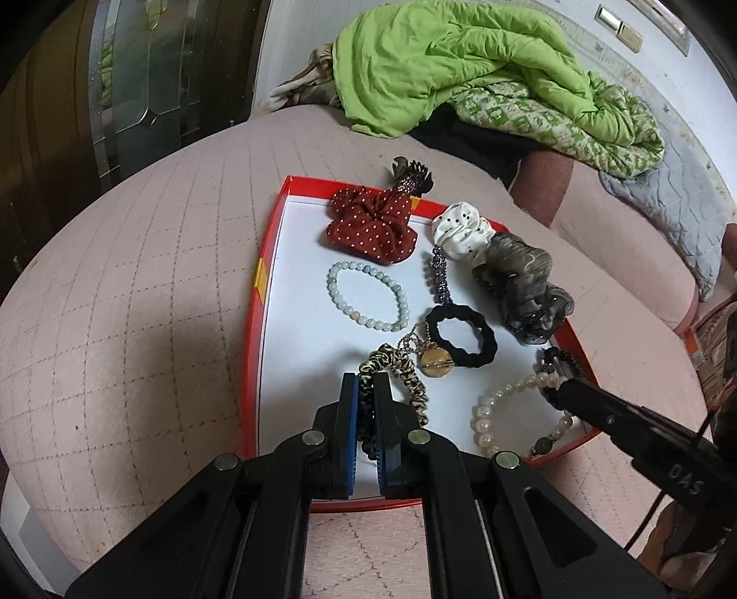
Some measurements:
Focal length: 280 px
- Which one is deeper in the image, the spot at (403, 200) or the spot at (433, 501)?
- The spot at (403, 200) is further away.
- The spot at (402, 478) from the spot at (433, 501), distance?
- The distance is about 1.4 cm.
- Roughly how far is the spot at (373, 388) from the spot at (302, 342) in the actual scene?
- About 7.2 cm apart.
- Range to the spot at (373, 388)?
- Approximately 10.8 cm.
